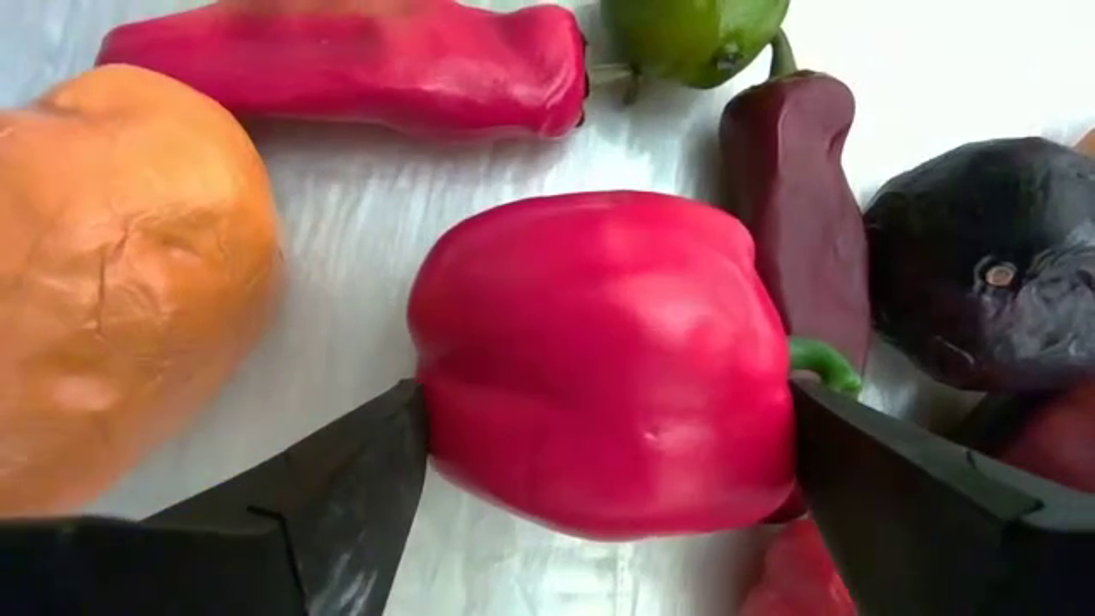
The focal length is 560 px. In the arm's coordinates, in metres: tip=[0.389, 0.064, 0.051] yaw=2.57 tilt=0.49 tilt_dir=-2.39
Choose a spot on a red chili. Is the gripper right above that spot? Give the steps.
Red chili: pixel (442, 69)
Spot straight below the gripper: (607, 407)
Gap right in the image ≈ -0.035 m
Gap up in the image ≈ 0.076 m
Image right, in the arm's axes = (cos(yaw), sin(yaw)) = (cos(2.57), sin(2.57)) = (-0.841, 0.541)
Image up, in the arm's axes = (-sin(yaw), cos(yaw)) = (-0.541, -0.841)
Move = gap right * image right + gap up * image up = -0.035 * (-0.841, 0.541) + 0.076 * (-0.541, -0.841) = (-0.012, -0.083) m
New position = tip + move = (0.389, 0.064) + (-0.012, -0.083) = (0.377, -0.019) m
Length of the move = sqrt((-0.012)^2 + (-0.083)^2) = 0.084 m
Lined up (within 0.02 m)? 0.084 >= 0.02, so no
